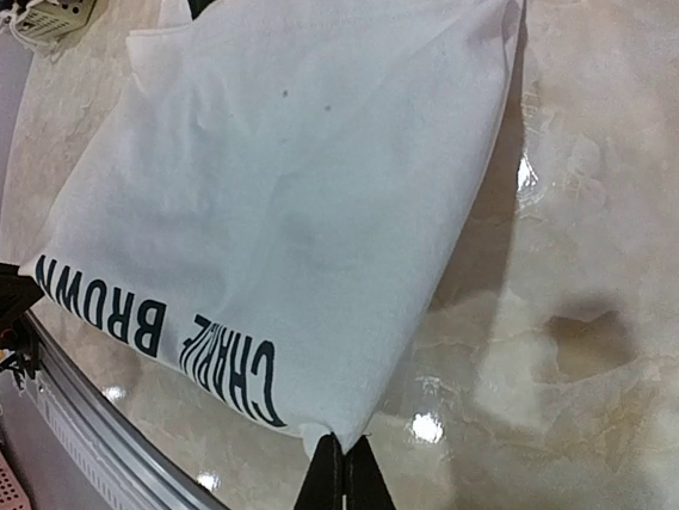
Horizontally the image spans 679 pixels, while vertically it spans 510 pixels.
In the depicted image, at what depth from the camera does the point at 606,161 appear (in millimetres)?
141

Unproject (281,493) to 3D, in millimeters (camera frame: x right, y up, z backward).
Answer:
(-36, -148, -222)

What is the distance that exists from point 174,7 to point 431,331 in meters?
0.31

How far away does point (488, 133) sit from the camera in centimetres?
13.6

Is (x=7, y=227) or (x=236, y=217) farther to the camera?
(x=7, y=227)

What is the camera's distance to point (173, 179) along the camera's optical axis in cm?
22.3

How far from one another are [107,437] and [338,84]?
0.37 m

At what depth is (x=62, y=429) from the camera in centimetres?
38.3

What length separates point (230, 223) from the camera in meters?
0.20

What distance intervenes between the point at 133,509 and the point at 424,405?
32.7cm

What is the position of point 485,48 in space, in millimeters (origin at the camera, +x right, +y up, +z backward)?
(58, 82, -141)

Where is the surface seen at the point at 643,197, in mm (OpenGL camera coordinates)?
(125, 22, -134)

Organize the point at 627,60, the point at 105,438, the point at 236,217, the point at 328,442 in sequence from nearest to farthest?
the point at 328,442 < the point at 627,60 < the point at 236,217 < the point at 105,438

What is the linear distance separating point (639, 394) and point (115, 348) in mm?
366

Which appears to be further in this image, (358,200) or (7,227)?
(7,227)

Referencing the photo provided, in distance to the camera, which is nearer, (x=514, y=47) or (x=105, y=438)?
(x=514, y=47)

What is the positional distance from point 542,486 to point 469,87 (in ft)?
0.58

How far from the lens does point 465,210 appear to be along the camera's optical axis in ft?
0.45

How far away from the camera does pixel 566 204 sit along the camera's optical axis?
0.15 meters

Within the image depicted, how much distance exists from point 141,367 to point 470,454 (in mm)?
248

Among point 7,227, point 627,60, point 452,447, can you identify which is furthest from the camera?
point 7,227

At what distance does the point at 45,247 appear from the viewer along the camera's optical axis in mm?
193

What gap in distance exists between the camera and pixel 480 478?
0.543ft
